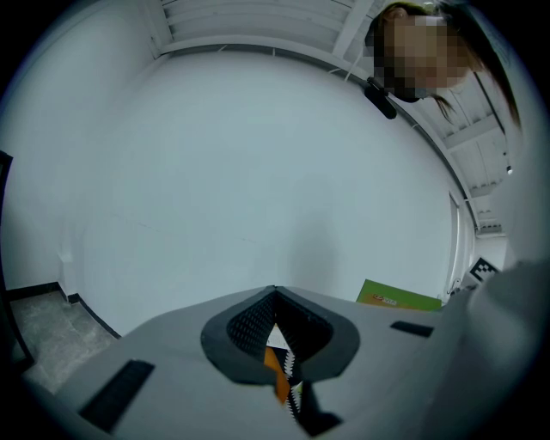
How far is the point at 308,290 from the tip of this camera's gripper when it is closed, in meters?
0.53

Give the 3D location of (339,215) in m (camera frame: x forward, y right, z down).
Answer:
(0.602, 0.320, -0.028)

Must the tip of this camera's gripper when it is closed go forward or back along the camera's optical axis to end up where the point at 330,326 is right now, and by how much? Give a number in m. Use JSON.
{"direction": "back", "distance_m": 0.058}

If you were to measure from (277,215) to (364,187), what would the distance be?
53.4 cm

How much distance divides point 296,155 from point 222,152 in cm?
36.9

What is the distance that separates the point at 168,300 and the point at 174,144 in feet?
2.59

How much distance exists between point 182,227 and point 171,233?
0.07m

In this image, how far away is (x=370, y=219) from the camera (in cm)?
62.5

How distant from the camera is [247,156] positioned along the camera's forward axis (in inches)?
22.64

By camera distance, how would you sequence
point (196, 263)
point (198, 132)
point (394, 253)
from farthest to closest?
point (394, 253)
point (198, 132)
point (196, 263)

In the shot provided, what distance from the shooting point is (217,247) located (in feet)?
1.70

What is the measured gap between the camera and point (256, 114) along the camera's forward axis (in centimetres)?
61.0

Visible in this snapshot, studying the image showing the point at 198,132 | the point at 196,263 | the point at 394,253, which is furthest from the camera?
the point at 394,253

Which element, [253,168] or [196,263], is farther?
[253,168]

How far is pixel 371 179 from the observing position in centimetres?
65.9

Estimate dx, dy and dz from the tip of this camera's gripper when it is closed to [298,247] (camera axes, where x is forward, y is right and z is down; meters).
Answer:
(0.450, 0.096, 0.063)

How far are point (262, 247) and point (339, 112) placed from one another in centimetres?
103.3

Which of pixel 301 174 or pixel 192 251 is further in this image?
pixel 301 174

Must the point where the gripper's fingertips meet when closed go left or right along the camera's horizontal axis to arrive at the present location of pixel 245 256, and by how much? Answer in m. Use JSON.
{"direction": "left", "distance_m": 0.133}

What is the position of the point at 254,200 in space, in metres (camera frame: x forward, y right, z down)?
(0.558, -0.088, -0.088)

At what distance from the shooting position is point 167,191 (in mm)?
507

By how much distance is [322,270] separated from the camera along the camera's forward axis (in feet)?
1.84

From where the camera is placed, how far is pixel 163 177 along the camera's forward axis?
20.02 inches

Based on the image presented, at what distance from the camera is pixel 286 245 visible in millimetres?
555

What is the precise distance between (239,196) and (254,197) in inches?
2.68

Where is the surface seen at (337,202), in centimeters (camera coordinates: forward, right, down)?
(60.8, 31.0, -9.2)
